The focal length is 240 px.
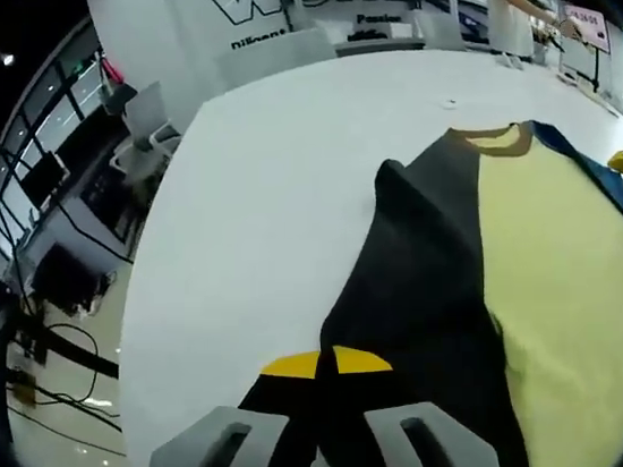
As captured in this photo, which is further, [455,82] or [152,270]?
[455,82]

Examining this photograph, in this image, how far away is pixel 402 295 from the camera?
128 millimetres

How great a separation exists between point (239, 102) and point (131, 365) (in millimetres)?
588

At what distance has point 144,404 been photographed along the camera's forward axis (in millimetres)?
116

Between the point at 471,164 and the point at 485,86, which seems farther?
the point at 485,86

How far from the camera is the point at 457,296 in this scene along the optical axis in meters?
0.12

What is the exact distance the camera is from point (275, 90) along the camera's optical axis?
515 mm

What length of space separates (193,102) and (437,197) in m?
2.35

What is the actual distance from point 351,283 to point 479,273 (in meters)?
0.08

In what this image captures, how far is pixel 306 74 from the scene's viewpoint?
0.58 m

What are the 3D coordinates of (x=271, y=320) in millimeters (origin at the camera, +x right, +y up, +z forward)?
(-26, -55, 146)

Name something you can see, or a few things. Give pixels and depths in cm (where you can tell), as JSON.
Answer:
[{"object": "brownish collar", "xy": [501, 141], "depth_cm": 20.4}, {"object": "white counter", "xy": [255, 196], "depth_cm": 23.3}, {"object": "person", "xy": [512, 10]}, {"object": "garment", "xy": [538, 311]}]

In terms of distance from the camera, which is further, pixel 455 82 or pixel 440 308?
pixel 455 82

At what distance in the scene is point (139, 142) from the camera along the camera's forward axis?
1.44 m

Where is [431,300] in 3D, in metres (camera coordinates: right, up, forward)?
(0.067, -0.038, 0.120)

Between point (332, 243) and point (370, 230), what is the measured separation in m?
0.03

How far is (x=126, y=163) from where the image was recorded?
140.5 cm

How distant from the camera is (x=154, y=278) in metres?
0.20
